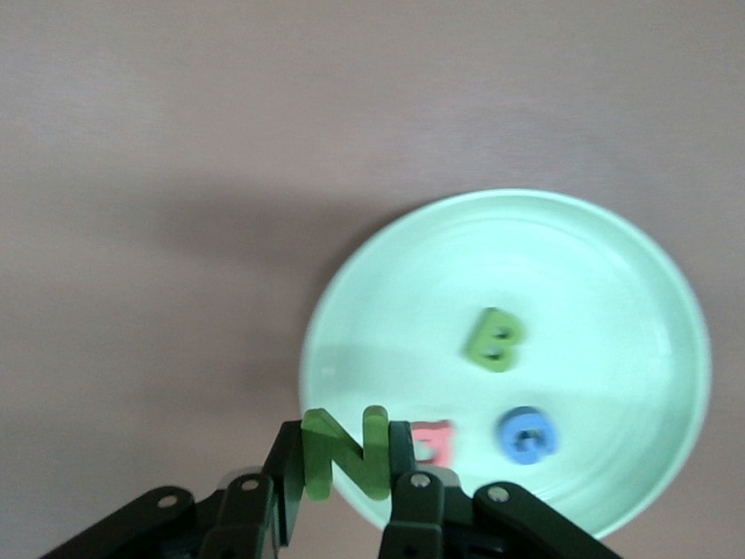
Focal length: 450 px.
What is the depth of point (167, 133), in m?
0.23
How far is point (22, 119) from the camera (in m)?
0.23
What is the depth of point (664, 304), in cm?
22.0
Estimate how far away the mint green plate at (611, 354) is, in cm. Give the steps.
Actual size ≈ 19.1 cm
Opposite edges: (349, 261), (698, 430)
Size in pixels = √((698 - 349)² + (430 - 261)²) = 388 px
Depth = focal length × actual size / size in pixels = 450 × 19.1 / 388 = 22.2 cm
